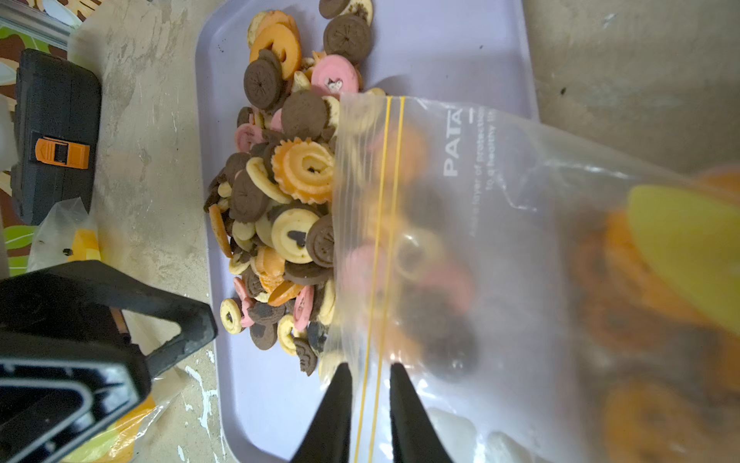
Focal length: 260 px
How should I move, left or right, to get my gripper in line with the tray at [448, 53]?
Right.
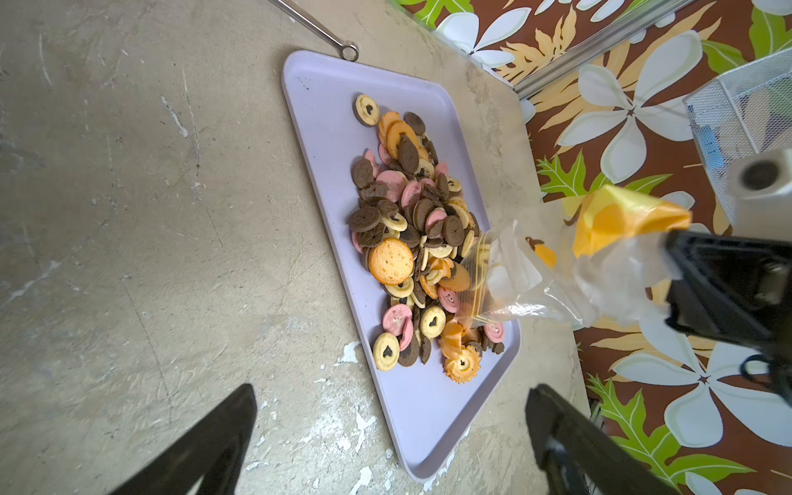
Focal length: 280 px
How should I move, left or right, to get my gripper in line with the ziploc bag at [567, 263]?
Right.
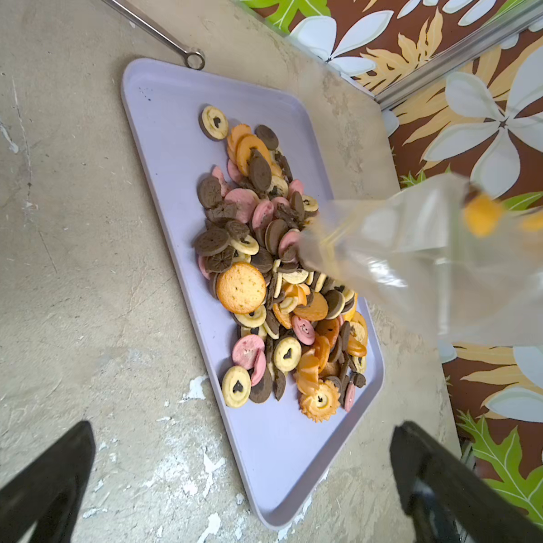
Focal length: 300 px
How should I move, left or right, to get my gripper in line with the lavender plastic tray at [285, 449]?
Right.
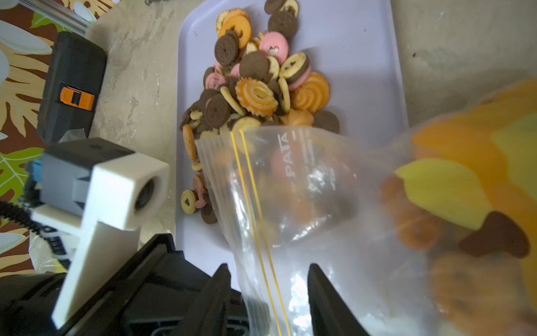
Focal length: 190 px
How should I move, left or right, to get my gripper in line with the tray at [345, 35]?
Right.
